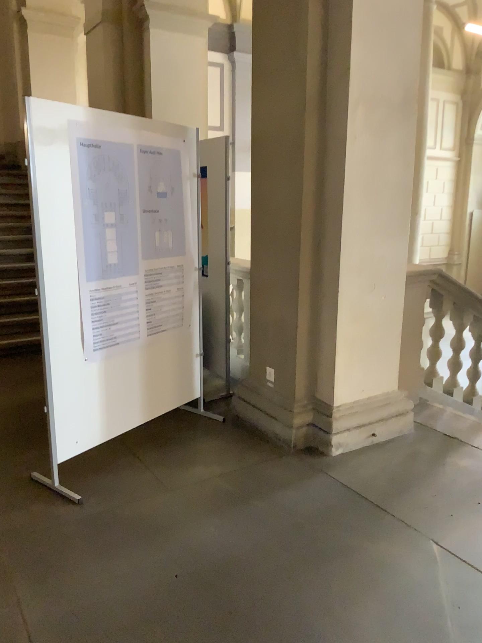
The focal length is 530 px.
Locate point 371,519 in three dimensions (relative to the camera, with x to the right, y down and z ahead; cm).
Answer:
(61, 95, 253)

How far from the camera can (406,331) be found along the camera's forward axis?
12.1ft

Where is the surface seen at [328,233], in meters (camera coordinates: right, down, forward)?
(0.50, -0.50, 3.10)

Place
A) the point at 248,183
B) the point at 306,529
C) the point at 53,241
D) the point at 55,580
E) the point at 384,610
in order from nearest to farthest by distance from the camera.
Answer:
the point at 384,610 < the point at 55,580 < the point at 306,529 < the point at 53,241 < the point at 248,183

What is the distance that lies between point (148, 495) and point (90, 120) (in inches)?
76.1

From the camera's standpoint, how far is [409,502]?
8.79 feet

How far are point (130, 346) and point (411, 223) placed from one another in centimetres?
189

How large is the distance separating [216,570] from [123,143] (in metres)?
2.16

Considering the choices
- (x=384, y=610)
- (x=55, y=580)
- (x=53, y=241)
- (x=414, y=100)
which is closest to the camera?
(x=384, y=610)

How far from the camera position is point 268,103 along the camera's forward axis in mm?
3232

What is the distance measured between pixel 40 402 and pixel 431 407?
9.44ft

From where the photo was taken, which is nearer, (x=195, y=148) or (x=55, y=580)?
(x=55, y=580)

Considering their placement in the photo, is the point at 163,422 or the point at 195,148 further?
the point at 195,148

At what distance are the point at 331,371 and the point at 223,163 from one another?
1.76 metres

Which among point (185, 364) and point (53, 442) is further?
point (185, 364)

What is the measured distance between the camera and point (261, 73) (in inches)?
129

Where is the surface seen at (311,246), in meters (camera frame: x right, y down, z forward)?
(0.41, -0.43, 3.14)

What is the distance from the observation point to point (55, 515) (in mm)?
2562

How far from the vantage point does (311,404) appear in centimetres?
326

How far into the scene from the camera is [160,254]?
322cm

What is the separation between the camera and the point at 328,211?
3.08 metres

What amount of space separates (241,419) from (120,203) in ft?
5.45

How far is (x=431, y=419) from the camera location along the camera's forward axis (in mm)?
3682
